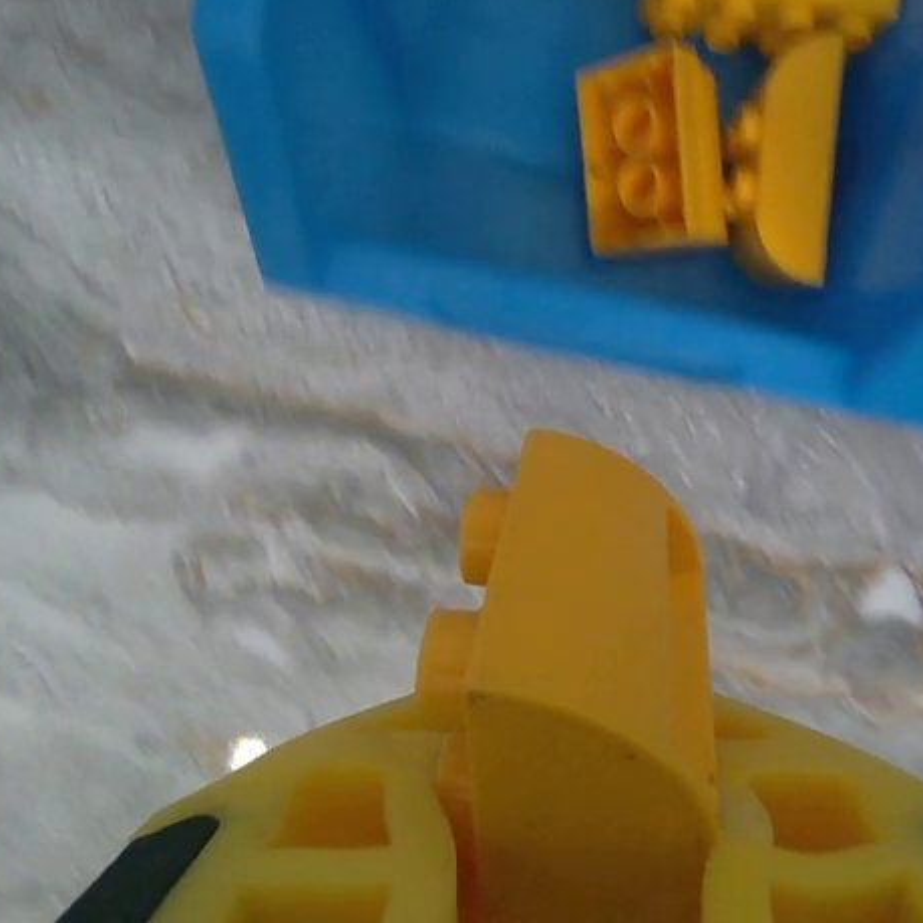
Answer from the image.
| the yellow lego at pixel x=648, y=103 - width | 3.6 cm |
